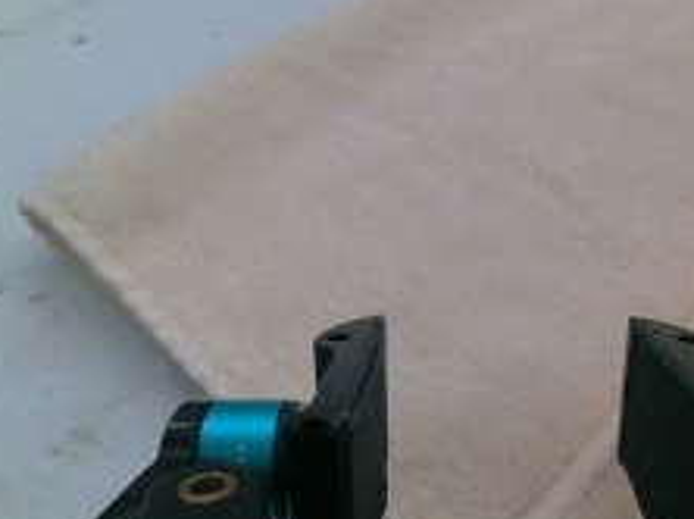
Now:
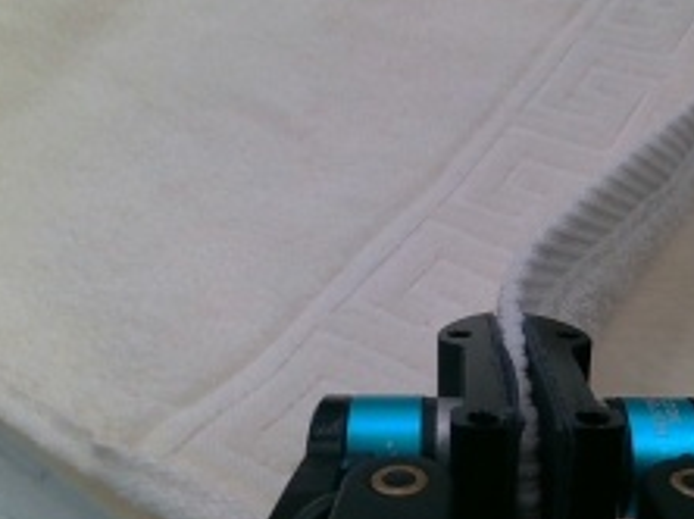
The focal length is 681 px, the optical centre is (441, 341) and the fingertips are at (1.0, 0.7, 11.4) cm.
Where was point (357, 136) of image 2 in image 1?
[641, 218]
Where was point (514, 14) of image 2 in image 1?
out of view
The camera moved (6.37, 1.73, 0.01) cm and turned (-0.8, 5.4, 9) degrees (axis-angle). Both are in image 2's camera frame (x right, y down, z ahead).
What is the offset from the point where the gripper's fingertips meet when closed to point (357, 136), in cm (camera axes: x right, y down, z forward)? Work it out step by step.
Match in image 1: (641, 218)
Lens distortion: small
With the camera's turn undone = (641, 218) rotated by (0.8, -5.4, -9) degrees = (552, 187)
Shift in x = 552 - 357 = 195 px
Pixels from centre = 552 - 441 = 111 px
Depth = (focal length * move right - pixels from centre * move ahead) / shift = (681 * 6.37 - 111 * 0.01) / 195 = (4337.97 - 1.11) / 195 = 4336.86 / 195 = 22.2 cm
Right of the camera = (x - centre x) * depth / focal length = (357 - 441) * 22.2 / 681 = -2.7 cm
Down from the camera = (y - centre y) * depth / focal length = (136 - 341) * 22.2 / 681 = -6.7 cm
From the fingertips = (right, down, depth) - fingertips = (-2.7, -6.7, 22.2) - (1.0, 0.7, 11.4) = (-3.7, -7.4, 10.8) cm
Between the fingers? no
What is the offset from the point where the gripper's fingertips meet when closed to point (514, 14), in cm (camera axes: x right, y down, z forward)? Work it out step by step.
Match in image 1: out of view, so can't triangulate
Depth ~ 25.5 cm
Right of the camera = (x - centre x) * depth / focal length = (514 - 441) * 25.5 / 681 = 2.7 cm
Down from the camera = (y - centre y) * depth / focal length = (14 - 341) * 25.5 / 681 = -12.2 cm
From the fingertips = (right, down, depth) - fingertips = (2.7, -12.2, 25.5) - (1.0, 0.7, 11.4) = (1.7, -12.9, 14.1) cm
Between the fingers? no
